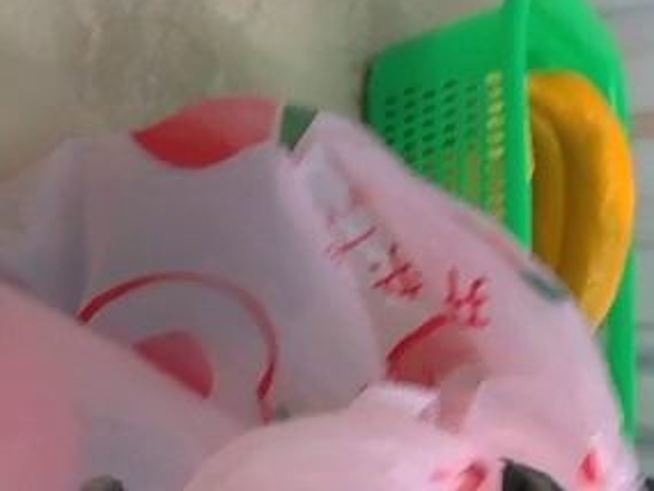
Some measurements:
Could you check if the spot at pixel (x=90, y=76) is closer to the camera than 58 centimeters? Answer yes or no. Yes
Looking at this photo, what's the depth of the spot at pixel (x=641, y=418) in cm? 84.4
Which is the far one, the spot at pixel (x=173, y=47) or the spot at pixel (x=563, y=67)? spot at pixel (x=563, y=67)
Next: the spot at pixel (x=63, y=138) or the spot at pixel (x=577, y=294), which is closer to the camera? spot at pixel (x=63, y=138)
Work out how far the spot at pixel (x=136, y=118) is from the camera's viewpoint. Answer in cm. 32.5
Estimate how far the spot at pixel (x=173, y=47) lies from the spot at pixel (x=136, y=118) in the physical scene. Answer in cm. 3.6
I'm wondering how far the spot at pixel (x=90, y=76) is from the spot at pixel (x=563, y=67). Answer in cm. 37.7
